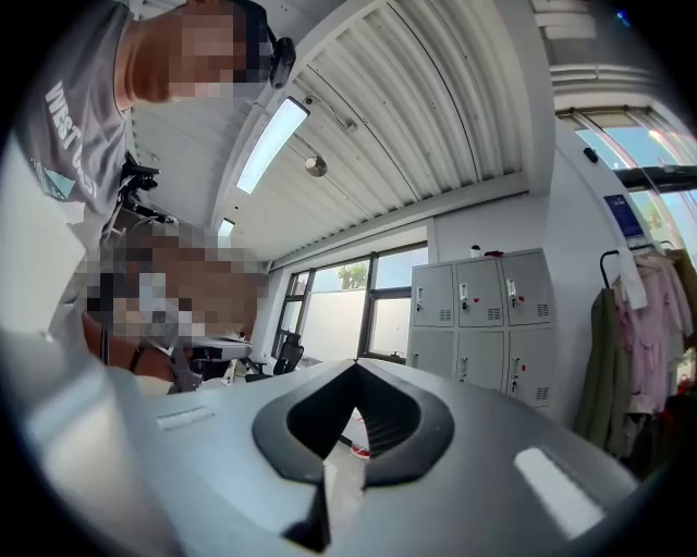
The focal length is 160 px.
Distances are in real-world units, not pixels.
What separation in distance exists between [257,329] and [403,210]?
4796 mm

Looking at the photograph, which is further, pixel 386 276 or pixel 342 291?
pixel 342 291

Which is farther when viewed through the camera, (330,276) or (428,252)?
(330,276)

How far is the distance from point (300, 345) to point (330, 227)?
1938 millimetres

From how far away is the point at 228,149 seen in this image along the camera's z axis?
1.38m

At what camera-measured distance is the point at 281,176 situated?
1.80m

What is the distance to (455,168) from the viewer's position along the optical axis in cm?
132.2

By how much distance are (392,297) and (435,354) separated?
49.10 inches

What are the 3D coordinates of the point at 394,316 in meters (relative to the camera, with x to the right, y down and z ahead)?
(0.582, 0.514, 2.022)

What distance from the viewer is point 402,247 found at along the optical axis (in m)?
2.29

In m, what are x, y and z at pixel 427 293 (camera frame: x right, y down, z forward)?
(0.536, 0.120, 1.061)

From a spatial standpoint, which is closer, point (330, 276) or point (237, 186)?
point (237, 186)

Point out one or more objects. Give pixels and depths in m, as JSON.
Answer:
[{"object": "lockers", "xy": [479, 321], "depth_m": 0.780}]

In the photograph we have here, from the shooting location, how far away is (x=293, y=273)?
179.58 inches

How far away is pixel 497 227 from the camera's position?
1201mm

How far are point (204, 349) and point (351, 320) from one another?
2.41m

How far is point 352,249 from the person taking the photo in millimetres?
2665

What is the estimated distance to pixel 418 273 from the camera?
3.787ft
